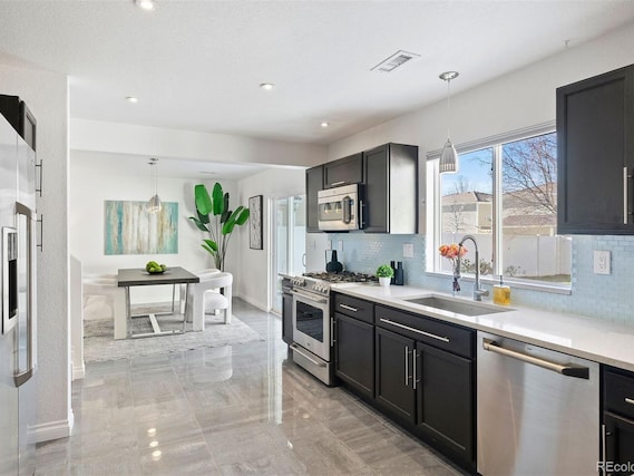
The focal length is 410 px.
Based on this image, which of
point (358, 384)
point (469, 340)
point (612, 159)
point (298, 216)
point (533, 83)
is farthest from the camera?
point (298, 216)

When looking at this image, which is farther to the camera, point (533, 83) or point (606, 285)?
point (533, 83)

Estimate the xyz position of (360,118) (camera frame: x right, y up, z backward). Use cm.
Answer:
(42, 115, -394)

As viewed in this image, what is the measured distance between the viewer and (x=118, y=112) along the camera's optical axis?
12.0 feet

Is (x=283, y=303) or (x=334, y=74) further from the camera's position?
(x=283, y=303)

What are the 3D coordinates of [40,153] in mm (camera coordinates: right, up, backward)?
(-1865, 571, -2715)

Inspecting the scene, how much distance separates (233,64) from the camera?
265 centimetres

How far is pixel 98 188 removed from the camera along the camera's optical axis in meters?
7.10

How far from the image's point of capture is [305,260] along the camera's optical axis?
578 centimetres

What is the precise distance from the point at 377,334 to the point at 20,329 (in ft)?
7.16

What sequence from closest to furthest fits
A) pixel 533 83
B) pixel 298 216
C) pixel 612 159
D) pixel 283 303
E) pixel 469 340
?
pixel 612 159
pixel 469 340
pixel 533 83
pixel 283 303
pixel 298 216

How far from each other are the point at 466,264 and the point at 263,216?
4.32 metres

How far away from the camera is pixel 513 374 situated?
203 centimetres

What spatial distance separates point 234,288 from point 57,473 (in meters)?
6.21

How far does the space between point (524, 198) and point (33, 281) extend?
3.06 meters

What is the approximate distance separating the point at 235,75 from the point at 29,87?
1357mm

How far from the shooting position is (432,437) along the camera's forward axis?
8.30ft

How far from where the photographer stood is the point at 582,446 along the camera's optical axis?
174cm

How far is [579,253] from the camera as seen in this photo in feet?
7.85

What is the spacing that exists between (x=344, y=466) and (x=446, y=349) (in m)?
0.92

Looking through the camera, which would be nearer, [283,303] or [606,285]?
[606,285]

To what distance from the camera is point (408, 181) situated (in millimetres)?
3587

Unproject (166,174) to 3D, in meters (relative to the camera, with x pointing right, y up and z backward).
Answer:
(-2.72, 1.15, -7.29)
